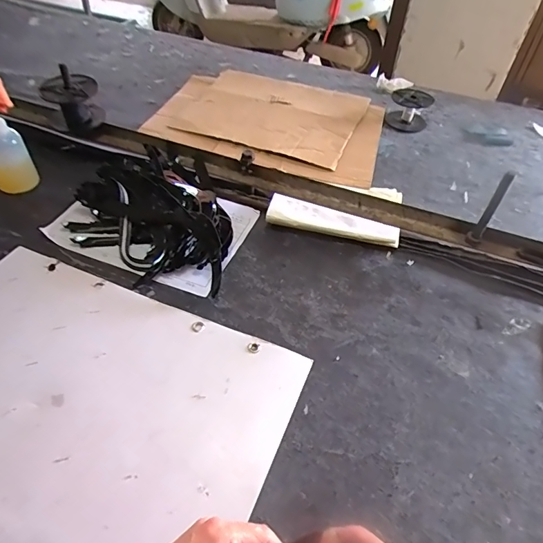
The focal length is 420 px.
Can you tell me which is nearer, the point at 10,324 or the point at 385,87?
the point at 10,324

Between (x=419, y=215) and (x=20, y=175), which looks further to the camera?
(x=20, y=175)

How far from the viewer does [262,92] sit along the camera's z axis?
1.010 metres

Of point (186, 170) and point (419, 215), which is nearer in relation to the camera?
point (419, 215)

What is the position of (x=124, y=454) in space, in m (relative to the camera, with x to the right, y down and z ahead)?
(-0.154, 0.192, 0.441)

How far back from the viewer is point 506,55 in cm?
171.6

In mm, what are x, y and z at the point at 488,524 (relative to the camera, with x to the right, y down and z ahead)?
(209, 243, 406)

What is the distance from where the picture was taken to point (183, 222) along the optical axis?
2.020 ft

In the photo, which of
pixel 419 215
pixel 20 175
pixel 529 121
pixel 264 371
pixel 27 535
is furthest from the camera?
pixel 529 121

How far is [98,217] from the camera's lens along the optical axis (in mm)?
691

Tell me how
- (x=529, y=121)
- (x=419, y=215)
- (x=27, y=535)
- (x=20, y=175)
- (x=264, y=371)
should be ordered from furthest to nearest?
(x=529, y=121), (x=20, y=175), (x=419, y=215), (x=264, y=371), (x=27, y=535)

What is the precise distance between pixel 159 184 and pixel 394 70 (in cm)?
164.0

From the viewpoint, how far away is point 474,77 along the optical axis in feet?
5.880

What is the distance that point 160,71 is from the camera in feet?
3.440

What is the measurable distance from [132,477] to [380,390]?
28.7 centimetres

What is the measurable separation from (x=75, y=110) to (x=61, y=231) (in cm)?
22.2

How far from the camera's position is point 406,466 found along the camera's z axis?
1.442 ft

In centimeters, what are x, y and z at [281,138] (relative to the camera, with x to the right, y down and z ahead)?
(2.1, -27.3, 86.5)

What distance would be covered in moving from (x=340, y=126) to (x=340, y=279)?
45.3 cm

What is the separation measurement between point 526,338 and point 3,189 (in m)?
0.850

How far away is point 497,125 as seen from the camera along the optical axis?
3.288 feet

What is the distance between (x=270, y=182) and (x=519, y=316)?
0.426 meters

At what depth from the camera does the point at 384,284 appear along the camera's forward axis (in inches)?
24.53
